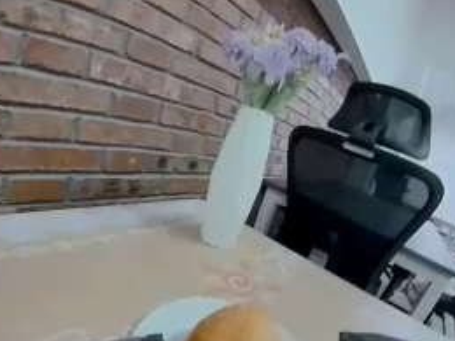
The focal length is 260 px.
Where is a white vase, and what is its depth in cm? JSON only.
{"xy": [240, 167], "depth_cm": 36.4}
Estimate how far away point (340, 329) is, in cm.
30.3
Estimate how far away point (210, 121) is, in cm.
72.4
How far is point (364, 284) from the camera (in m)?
0.89
